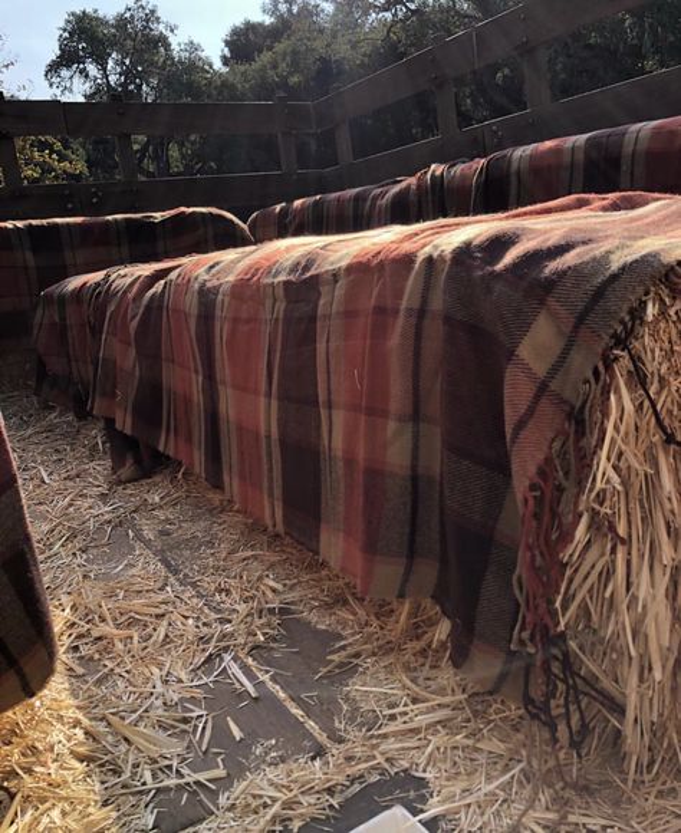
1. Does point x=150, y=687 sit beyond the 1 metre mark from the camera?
Yes.
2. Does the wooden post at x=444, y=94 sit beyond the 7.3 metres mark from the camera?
No.
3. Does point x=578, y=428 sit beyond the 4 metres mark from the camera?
No.
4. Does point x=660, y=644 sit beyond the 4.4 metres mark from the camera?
No.
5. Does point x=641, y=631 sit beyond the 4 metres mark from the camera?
No.
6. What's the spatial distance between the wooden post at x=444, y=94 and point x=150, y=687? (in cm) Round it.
~264 centimetres.
